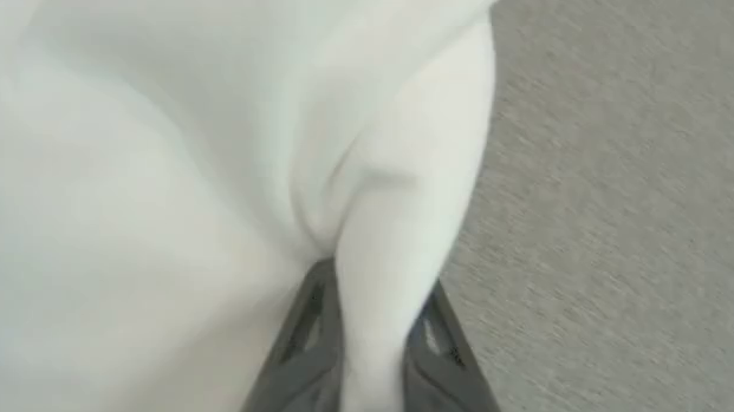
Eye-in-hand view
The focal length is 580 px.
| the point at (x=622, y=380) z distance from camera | 17.3 cm |
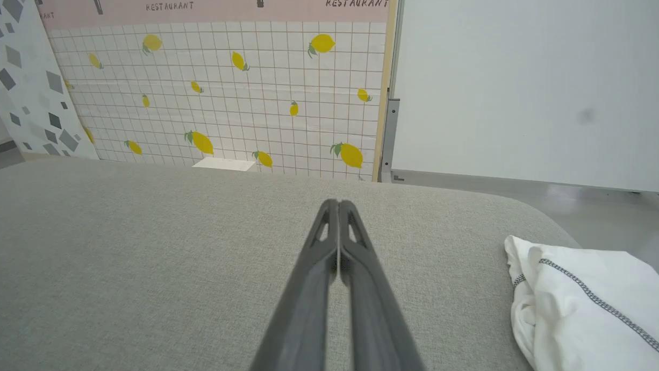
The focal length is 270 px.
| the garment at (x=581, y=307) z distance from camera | 19.7 cm |
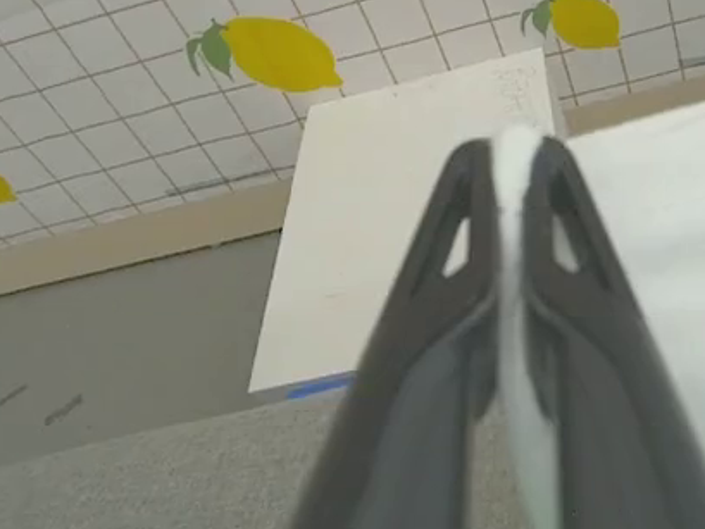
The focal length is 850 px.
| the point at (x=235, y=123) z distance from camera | 76.7 cm |
